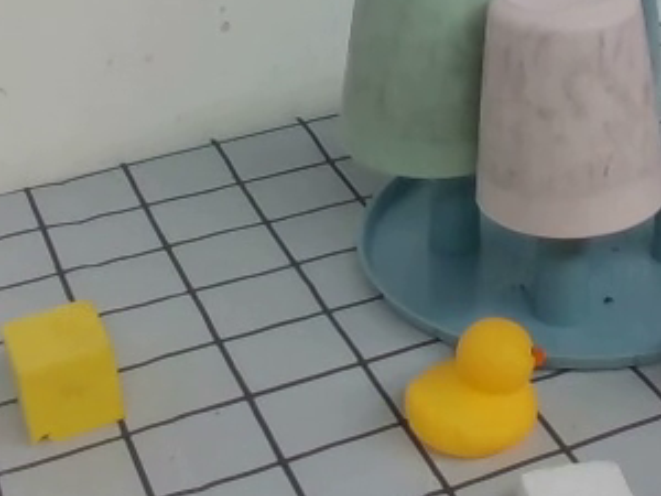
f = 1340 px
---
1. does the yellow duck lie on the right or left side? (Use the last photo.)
right
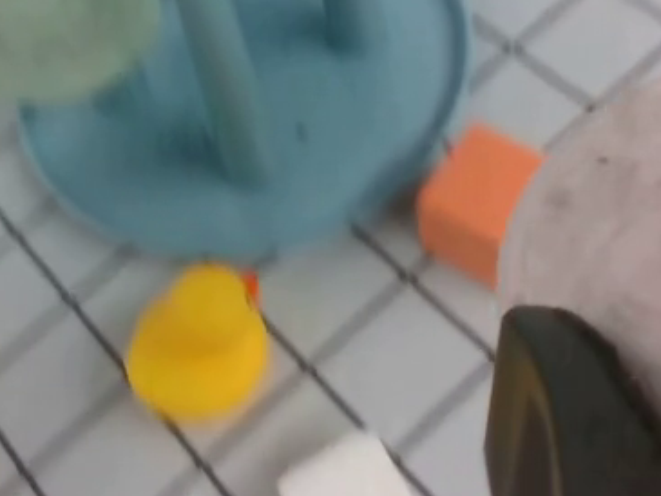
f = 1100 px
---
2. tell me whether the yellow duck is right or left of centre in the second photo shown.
left
